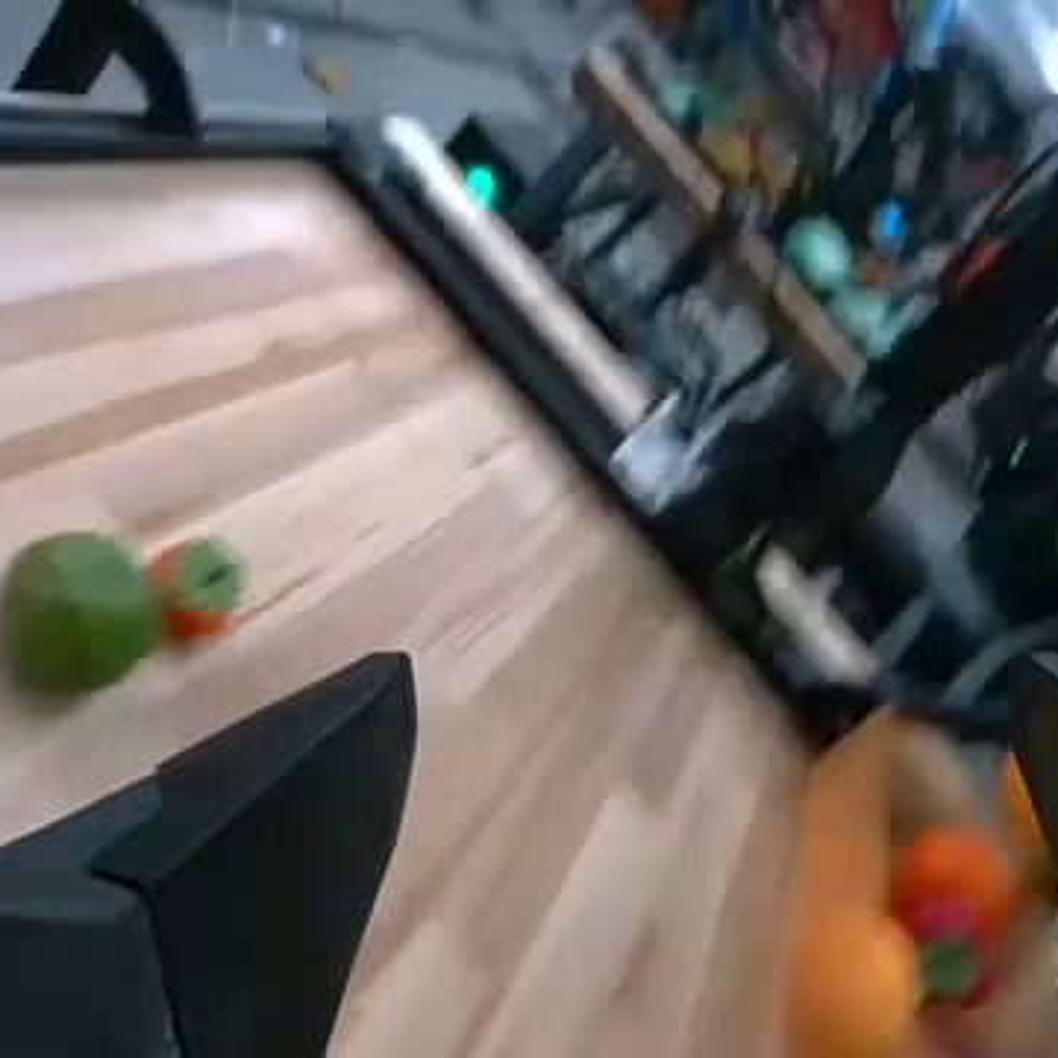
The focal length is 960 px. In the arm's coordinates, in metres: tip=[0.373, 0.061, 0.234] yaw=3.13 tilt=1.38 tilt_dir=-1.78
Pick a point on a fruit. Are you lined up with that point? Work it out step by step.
Fruit: pixel (80, 627)
Spot straight below the gripper: below the image
Error right in the image ≈ -0.051 m
Error up in the image ≈ 0.138 m
Image right, in the arm's axes = (cos(yaw), sin(yaw)) = (cos(3.13), sin(3.13)) = (-1.000, 0.012)
Image up, in the arm's axes = (-sin(yaw), cos(yaw)) = (-0.012, -1.000)
Move = error right × image right + error up × image up = -0.051 × (-1.000, 0.012) + 0.138 × (-0.012, -1.000) = (0.049, -0.139) m
New position = tip + move = (0.373, 0.061) + (0.049, -0.139) = (0.422, -0.078) m
Length of the move = √(0.049² + (-0.139)²) = 0.147 m
Lined up (within 0.02 m)? 0.147 ≥ 0.02, so no
